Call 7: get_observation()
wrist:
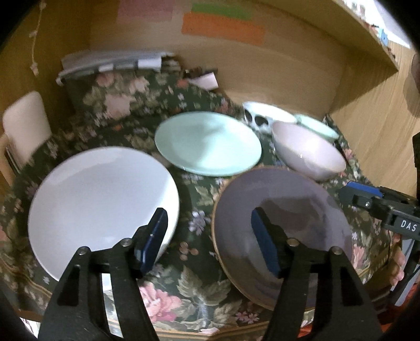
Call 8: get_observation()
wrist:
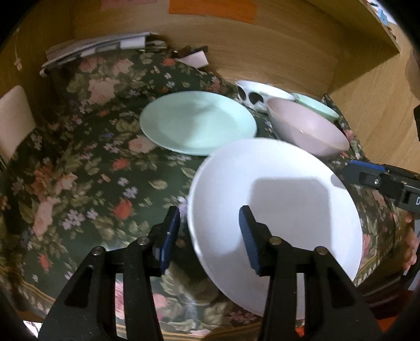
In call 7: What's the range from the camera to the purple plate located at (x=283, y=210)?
18.5 centimetres
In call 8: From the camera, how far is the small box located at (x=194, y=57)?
26.1 centimetres
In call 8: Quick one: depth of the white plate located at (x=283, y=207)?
14.8 centimetres
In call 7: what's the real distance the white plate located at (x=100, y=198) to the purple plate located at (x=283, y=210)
22.8 centimetres
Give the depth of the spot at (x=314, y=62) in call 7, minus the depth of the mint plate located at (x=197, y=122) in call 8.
6.8 centimetres
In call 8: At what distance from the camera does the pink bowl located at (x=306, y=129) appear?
26.0 centimetres
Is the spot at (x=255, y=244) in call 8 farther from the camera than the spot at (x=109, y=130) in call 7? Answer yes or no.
No
